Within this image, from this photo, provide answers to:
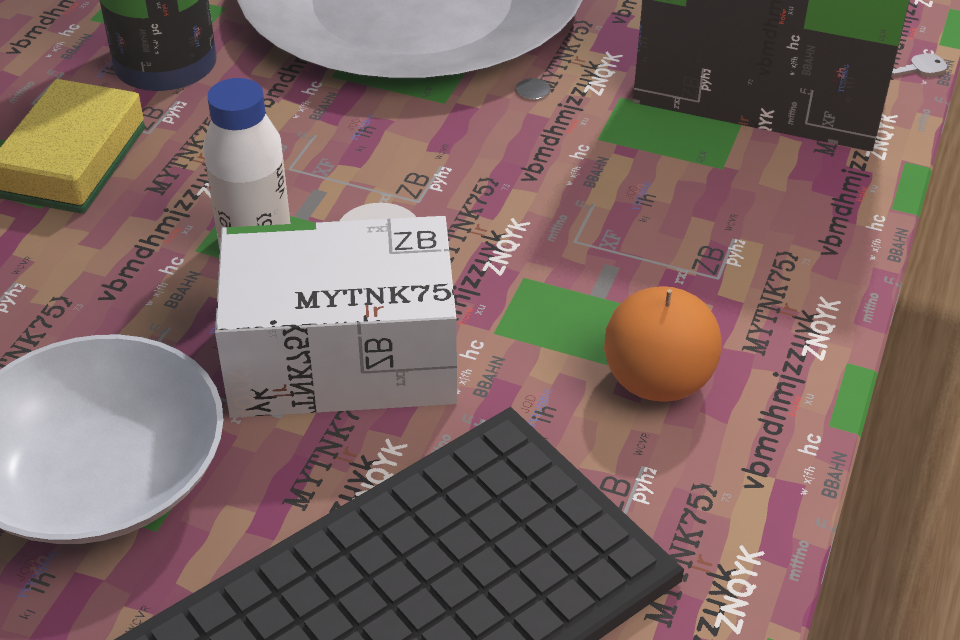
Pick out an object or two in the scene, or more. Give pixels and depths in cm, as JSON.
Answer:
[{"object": "sponge", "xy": [69, 145], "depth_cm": 89.4}, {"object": "key", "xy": [923, 66], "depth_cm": 99.9}]

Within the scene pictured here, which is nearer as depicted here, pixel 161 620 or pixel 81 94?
pixel 161 620

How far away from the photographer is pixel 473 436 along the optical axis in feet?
2.46

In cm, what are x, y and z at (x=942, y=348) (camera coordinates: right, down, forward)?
(66.4, 4.1, 212.1)

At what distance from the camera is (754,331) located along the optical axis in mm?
823

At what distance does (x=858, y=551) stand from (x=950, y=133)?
917 millimetres

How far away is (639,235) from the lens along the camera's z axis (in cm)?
88.1

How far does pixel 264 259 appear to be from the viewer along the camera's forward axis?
76.8cm

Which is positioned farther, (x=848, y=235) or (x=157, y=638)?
(x=848, y=235)

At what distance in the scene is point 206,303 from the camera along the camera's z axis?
838 mm

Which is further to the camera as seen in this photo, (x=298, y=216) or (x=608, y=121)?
(x=608, y=121)

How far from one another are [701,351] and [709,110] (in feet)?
0.85

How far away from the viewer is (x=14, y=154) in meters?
0.89

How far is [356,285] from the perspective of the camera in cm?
75.4

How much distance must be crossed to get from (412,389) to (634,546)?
0.490 ft

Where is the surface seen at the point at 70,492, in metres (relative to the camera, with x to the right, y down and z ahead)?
(-0.204, 0.086, 0.736)

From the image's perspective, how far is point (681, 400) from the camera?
0.79 meters

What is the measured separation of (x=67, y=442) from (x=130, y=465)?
0.04 m
